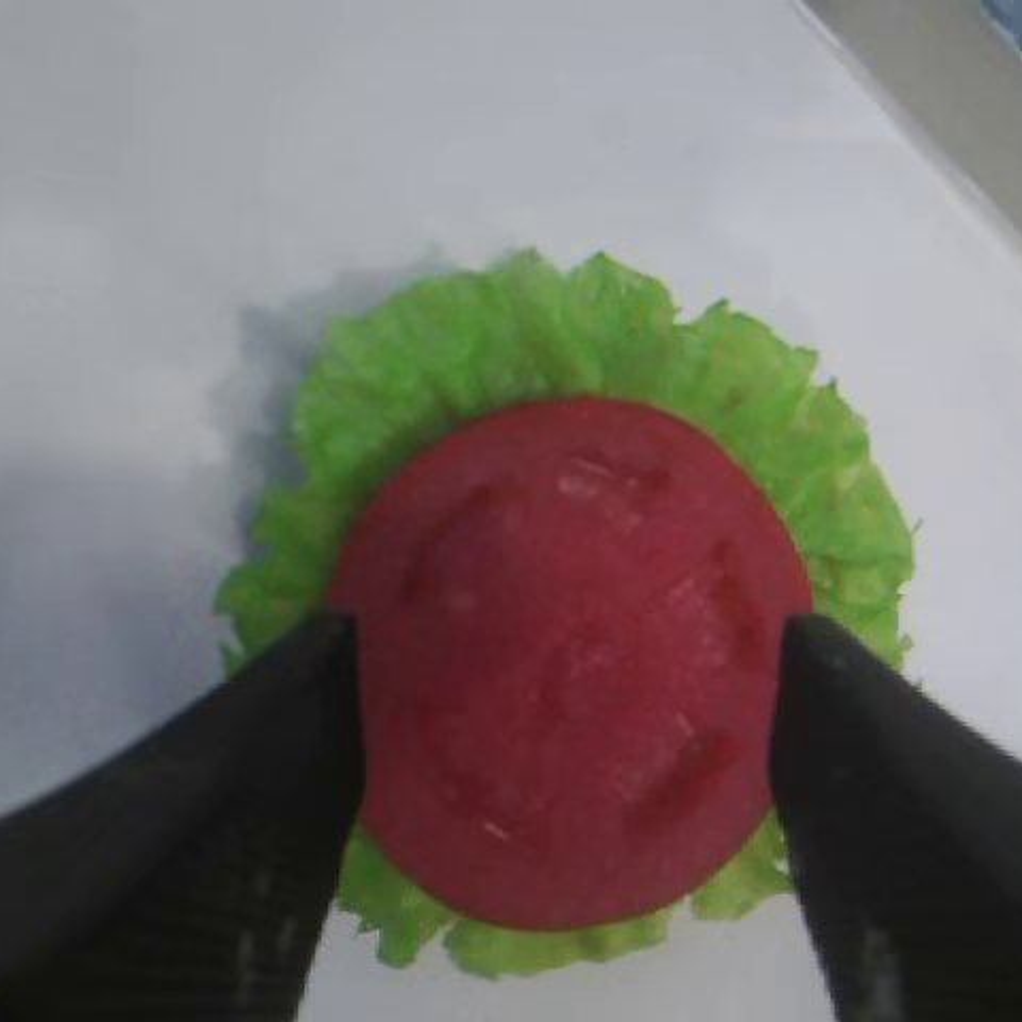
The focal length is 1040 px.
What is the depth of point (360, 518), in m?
0.154
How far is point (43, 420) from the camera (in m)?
0.169
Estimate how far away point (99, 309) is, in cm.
17.0
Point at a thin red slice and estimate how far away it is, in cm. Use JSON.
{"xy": [567, 584], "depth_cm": 14.4}
